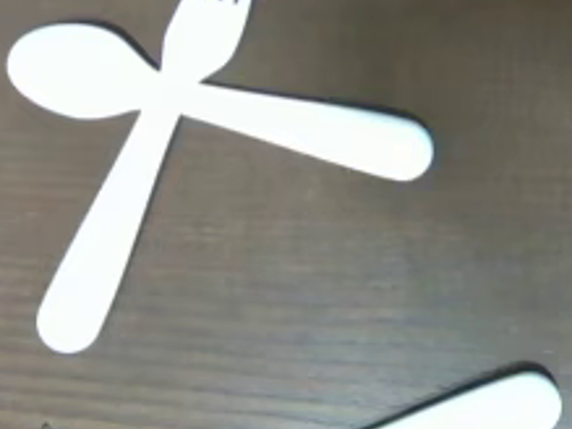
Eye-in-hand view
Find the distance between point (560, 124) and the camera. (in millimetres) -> Close to 299 millimeters.
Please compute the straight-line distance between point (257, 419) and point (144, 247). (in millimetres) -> About 74 millimeters, straight-line.
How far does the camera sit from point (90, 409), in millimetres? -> That's 324 millimeters.
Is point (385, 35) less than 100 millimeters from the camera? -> No.
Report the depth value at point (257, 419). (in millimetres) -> 311 millimeters or so.
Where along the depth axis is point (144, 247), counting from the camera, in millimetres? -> Close to 325 millimeters.
